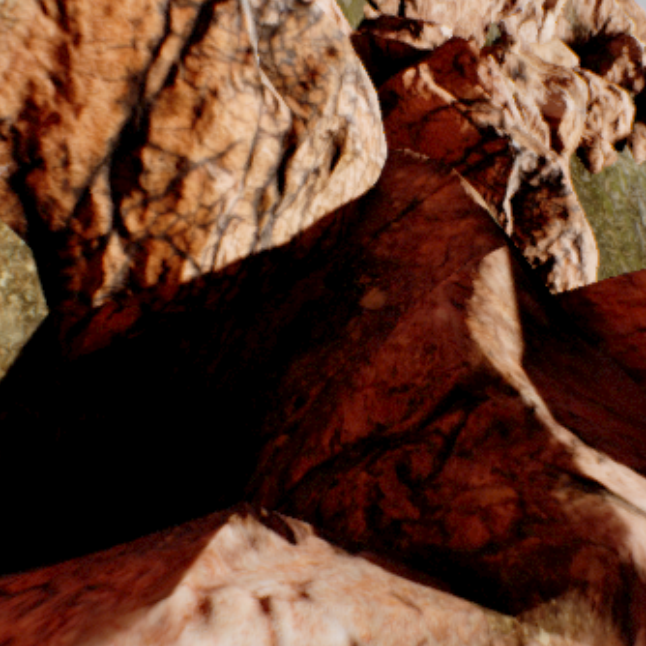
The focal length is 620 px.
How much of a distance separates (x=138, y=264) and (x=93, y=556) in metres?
6.94

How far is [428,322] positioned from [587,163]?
3195 centimetres

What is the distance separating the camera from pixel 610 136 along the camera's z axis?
41.2 metres

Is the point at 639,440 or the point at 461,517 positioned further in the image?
the point at 639,440

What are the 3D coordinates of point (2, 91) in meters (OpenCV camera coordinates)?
(-6.10, -4.54, 12.81)

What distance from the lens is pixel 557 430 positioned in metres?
10.7

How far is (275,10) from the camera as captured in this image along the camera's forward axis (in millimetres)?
15247

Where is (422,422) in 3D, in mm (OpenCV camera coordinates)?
(1952, 1859, 11655)

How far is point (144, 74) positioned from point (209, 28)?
5.82ft

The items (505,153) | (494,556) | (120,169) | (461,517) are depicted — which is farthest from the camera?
(505,153)

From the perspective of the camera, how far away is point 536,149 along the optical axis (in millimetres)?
21995

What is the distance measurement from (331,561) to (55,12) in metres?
11.7

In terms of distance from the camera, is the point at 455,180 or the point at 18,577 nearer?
the point at 18,577

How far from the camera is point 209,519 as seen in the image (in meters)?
8.01

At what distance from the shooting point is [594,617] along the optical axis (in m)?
7.86

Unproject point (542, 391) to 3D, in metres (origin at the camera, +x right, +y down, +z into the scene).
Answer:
(4.45, 1.36, 11.99)

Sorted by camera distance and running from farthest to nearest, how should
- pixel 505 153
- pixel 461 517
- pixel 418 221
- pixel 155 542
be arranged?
pixel 505 153, pixel 418 221, pixel 461 517, pixel 155 542

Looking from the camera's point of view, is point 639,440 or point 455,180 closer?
point 639,440

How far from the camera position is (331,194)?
1696 centimetres

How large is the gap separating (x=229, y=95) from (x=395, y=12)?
16.7 metres

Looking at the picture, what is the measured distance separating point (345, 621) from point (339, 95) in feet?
42.0

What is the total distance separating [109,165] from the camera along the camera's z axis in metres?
13.5

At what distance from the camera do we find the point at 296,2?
15.5 m
